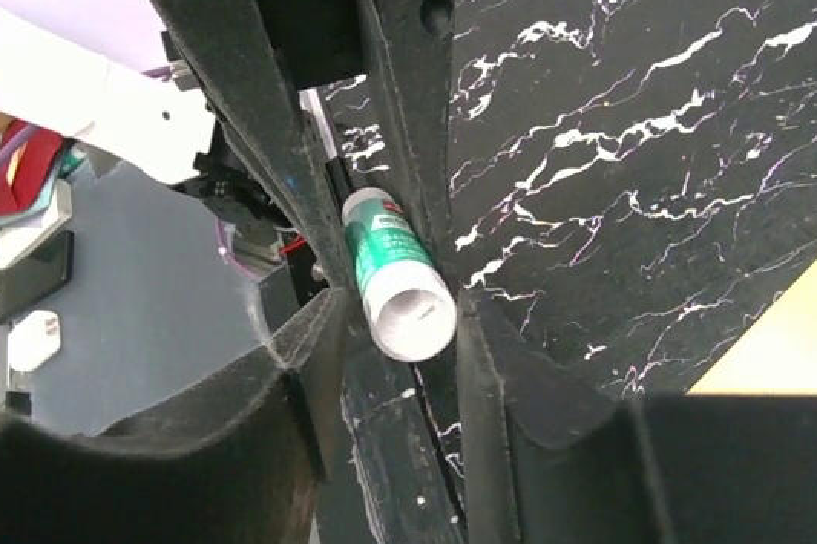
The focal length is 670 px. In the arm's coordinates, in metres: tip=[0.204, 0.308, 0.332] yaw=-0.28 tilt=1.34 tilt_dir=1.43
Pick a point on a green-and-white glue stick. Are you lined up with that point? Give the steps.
Green-and-white glue stick: pixel (406, 299)
Where the gripper would land if it went straight down: (398, 301)
Error right in the picture ≈ 0.005 m
Error up in the picture ≈ -0.002 m
Picture right, in the arm's axes = (cos(yaw), sin(yaw)) = (cos(-0.28), sin(-0.28)) = (0.961, -0.276)
Picture up, in the arm's axes = (-sin(yaw), cos(yaw)) = (0.276, 0.961)
Move = error right * picture right + error up * picture up = 0.005 * (0.961, -0.276) + (-0.002) * (0.276, 0.961) = (0.004, -0.003) m
New position = tip + move = (0.204, 0.308) + (0.004, -0.003) = (0.208, 0.305) m
Length of the move = sqrt(0.004^2 + (-0.003)^2) = 0.005 m
Lined up (within 0.02 m)? 0.005 < 0.02, so yes
